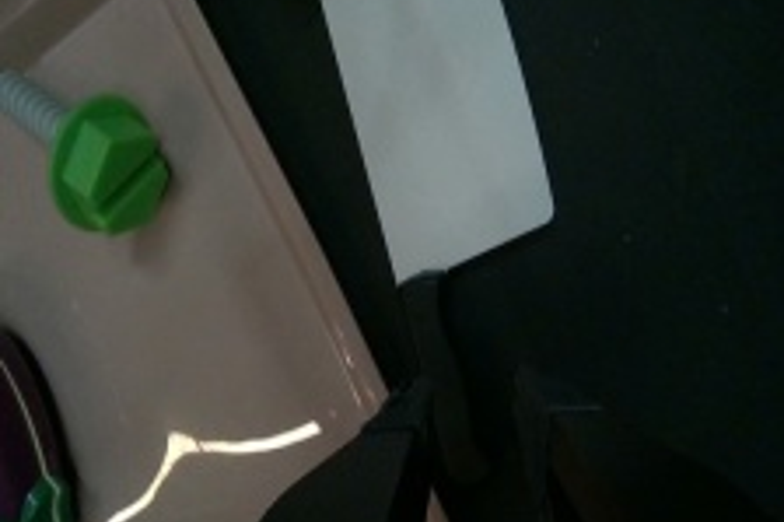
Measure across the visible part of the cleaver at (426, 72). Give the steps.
Real span ~ 5.6 cm
Opposite edges: (349, 93), (511, 49)
Apparent span = sqrt((511 - 349)**2 + (93 - 49)**2) = 168 px
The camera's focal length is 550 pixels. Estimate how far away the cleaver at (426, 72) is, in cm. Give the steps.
Depth = focal length * real span / apparent span = 550 * 5.6 / 168 = 18.3 cm
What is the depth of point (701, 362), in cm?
18.7
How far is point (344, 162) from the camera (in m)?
0.191
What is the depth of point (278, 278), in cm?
19.3
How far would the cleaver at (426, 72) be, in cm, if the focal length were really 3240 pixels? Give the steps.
Depth = focal length * real span / apparent span = 3240 * 5.6 / 168 = 108.0 cm
